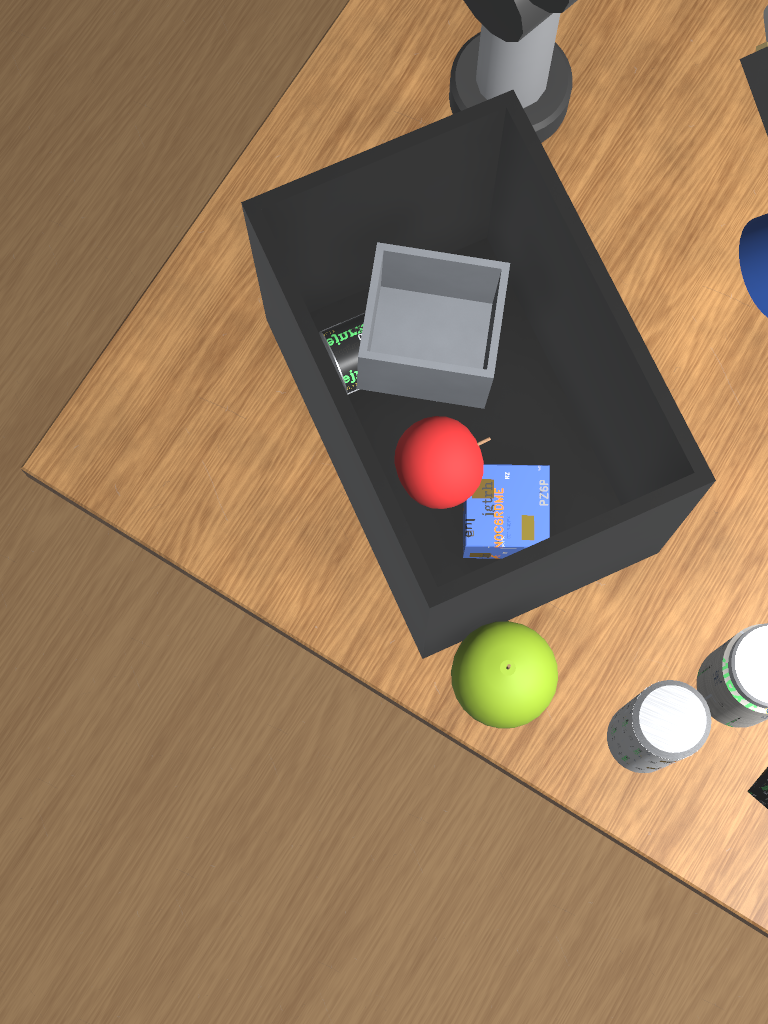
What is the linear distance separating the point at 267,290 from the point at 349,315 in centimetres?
13.3

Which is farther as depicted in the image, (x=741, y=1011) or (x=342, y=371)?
(x=741, y=1011)

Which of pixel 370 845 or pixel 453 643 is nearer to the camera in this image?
pixel 453 643

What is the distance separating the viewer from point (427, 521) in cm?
121.2

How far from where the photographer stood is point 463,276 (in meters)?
1.154

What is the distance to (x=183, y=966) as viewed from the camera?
200.4 centimetres

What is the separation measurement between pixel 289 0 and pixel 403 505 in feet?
4.441

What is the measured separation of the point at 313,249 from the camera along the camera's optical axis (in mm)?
1139

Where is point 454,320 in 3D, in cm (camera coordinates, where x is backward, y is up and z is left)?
(-119.2, 14.6, -5.4)

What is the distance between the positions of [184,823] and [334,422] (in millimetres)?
1111

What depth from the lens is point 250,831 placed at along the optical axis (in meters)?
2.044

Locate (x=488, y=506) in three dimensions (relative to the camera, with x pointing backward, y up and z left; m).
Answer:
(-1.170, 0.004, -0.078)

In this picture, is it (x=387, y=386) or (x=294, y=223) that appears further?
(x=387, y=386)

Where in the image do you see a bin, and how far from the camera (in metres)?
[432,325], 1.191 metres

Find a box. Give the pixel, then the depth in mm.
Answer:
[507, 511], 1169 mm

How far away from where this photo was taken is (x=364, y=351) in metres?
1.112

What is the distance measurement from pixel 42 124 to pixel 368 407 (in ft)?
4.106

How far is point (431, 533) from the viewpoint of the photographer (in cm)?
121.0

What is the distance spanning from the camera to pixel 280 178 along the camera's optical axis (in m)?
1.283
